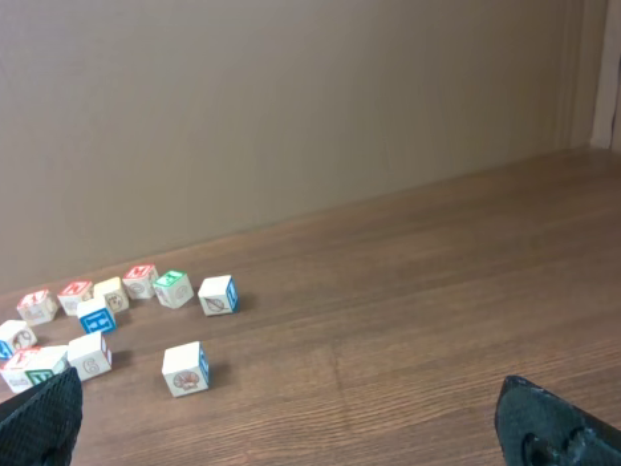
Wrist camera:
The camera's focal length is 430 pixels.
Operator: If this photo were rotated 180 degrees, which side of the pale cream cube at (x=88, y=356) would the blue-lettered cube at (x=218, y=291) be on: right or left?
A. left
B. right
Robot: A. left
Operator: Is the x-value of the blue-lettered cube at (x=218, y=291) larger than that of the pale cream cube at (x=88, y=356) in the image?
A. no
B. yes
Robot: B. yes
